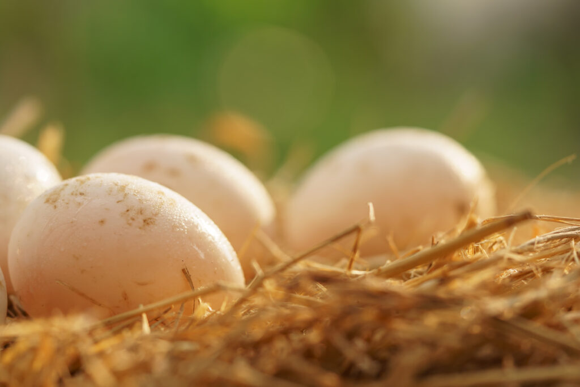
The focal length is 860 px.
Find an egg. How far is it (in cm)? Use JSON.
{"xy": [114, 248], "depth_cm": 20.6}
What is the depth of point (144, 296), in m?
0.207
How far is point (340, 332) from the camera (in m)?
0.172
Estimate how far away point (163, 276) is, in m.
0.207
